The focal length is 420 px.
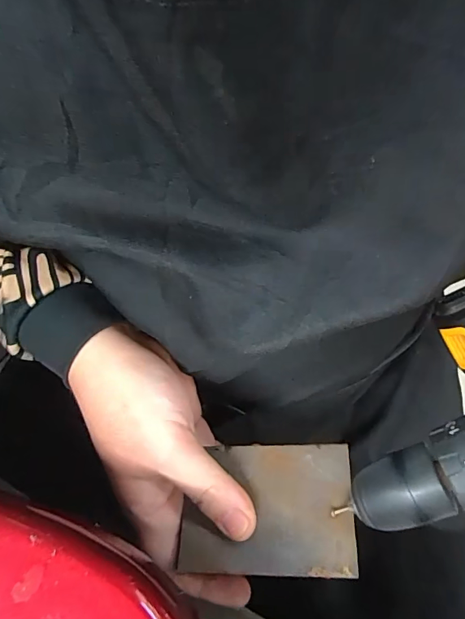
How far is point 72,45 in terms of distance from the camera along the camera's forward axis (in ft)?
0.564

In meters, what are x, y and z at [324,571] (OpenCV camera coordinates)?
(0.049, 0.141, 0.221)

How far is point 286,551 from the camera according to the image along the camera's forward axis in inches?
9.06

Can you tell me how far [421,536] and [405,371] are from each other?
0.194 meters

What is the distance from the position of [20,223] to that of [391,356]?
0.285 meters

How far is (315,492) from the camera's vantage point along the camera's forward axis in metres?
0.242

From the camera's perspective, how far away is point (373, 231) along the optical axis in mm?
218

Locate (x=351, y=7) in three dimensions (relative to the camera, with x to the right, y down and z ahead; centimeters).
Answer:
(4.3, -10.8, 15.1)

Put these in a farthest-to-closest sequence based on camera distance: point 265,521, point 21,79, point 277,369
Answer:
1. point 277,369
2. point 265,521
3. point 21,79

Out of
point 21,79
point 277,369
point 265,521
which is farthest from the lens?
point 277,369

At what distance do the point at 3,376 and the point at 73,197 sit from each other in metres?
0.301

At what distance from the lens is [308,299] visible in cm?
22.7

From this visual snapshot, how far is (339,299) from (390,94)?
0.097 metres

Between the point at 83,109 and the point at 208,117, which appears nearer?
the point at 208,117

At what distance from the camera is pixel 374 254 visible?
8.66 inches

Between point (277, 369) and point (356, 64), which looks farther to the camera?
point (277, 369)

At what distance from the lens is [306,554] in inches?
8.94

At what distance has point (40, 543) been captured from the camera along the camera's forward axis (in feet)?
0.558

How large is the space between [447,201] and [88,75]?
165 mm

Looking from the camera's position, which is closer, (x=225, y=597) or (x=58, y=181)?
(x=58, y=181)

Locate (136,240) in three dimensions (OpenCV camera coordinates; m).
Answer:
(-0.047, -0.034, 0.215)

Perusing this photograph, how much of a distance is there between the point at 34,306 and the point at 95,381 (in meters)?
0.061

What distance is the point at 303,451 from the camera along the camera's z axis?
25.6cm
